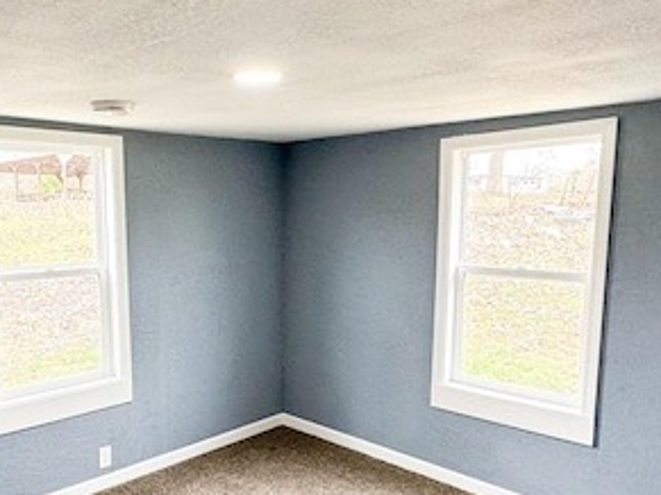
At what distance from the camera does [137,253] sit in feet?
12.0

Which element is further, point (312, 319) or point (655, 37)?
point (312, 319)

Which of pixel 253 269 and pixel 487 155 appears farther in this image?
pixel 253 269

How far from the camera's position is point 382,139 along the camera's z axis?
13.4 ft

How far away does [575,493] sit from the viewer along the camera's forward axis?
3.41m

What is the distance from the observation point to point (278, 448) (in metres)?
4.27

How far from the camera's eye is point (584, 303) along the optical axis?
133 inches

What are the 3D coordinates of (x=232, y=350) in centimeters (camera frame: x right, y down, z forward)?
(-72, 74, 431)

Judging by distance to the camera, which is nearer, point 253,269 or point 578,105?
point 578,105

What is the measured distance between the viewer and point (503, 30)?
1849 mm

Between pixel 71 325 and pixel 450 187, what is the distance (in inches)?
92.9

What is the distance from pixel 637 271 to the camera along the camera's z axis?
322 cm

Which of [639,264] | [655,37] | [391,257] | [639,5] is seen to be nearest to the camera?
[639,5]

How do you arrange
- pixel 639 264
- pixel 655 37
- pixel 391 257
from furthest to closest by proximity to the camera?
pixel 391 257 > pixel 639 264 > pixel 655 37

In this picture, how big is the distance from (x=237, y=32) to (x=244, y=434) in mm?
3381

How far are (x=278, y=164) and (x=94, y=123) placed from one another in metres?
1.50

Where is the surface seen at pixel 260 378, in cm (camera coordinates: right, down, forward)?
(-55, 99, 454)

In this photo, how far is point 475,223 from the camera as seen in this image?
3832mm

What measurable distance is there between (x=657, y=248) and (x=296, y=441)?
100 inches

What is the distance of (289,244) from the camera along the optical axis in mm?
4593

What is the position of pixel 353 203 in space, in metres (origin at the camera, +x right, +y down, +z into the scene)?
(0.11, -0.28, 4.22)

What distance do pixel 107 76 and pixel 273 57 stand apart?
0.64 meters

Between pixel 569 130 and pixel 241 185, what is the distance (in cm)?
200
